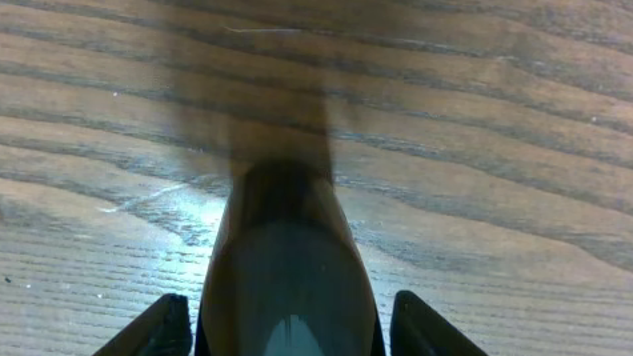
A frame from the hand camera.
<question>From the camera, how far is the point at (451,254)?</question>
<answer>Its depth is about 15.2 centimeters.</answer>
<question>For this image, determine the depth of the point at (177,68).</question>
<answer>Close to 12.6 centimeters.</answer>
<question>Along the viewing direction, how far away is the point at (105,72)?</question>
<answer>Its depth is about 12.4 centimeters.</answer>
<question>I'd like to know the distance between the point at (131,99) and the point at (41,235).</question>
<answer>My estimate is 5.6 centimeters.</answer>
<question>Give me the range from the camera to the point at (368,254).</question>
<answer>Maybe 14.9 centimeters.</answer>
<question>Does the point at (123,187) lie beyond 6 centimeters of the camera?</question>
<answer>yes</answer>
